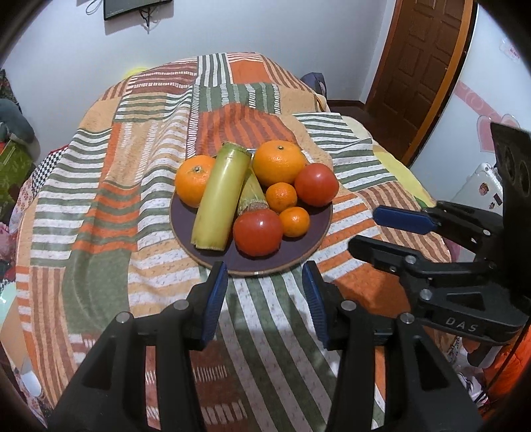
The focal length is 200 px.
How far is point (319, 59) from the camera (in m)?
1.278
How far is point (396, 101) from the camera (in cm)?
145.4
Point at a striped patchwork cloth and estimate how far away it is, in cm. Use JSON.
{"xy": [100, 251], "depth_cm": 18.2}
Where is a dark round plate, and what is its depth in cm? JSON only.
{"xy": [294, 251], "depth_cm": 20.1}
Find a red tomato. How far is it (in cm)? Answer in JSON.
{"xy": [316, 183], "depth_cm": 20.8}
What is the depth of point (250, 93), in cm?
40.4
